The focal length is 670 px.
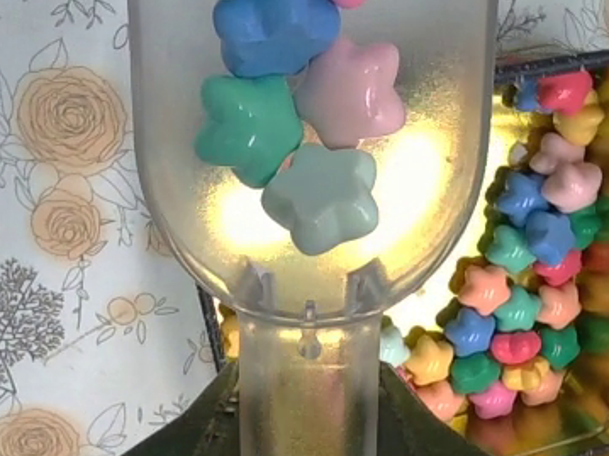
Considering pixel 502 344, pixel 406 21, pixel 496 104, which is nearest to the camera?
pixel 406 21

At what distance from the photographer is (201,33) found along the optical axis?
0.098 m

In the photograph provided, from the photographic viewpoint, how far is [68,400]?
0.289 m

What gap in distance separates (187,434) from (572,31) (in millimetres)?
251

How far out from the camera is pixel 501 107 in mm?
277

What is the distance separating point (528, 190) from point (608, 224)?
0.036 m

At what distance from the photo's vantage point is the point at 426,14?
3.93 inches

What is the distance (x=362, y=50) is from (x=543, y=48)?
210 millimetres

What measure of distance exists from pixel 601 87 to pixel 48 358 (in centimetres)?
25.1

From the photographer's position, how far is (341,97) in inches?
3.82

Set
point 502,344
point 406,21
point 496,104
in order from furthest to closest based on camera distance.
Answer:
point 502,344
point 496,104
point 406,21

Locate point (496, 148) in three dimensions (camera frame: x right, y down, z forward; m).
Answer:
(0.081, -0.033, 0.285)

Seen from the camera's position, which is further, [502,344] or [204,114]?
[502,344]

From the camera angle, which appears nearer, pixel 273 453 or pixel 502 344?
pixel 273 453

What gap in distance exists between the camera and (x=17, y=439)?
0.951 feet

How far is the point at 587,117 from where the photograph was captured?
264 mm

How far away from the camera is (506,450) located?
0.300m

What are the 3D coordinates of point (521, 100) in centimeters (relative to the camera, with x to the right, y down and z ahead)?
(8.5, -4.9, 26.3)

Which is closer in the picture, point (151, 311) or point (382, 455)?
point (382, 455)

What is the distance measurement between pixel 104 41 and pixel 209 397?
0.572 ft

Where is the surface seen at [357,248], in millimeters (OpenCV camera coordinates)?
(8, 3, 106)

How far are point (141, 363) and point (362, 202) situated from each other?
0.705 ft

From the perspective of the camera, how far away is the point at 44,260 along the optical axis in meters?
0.268
